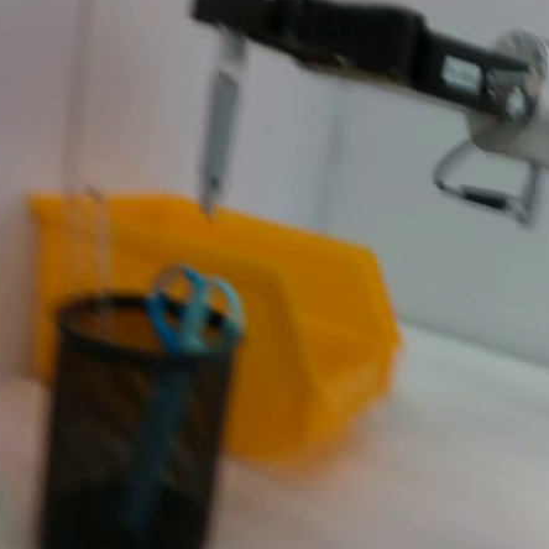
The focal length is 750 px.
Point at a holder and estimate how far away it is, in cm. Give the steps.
Location: (130, 437)
Edge pixels: (51, 424), (220, 438)
Span in the image = sqrt((220 - 51)**2 + (438 - 424)**2) = 170 px
Physical span ~ 7.0 cm
Depth = focal length * physical span / span in the image = 750 * 7.0 / 170 = 30.9 cm
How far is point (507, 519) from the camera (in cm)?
44.8
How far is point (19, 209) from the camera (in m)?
0.47
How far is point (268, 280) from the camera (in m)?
0.42
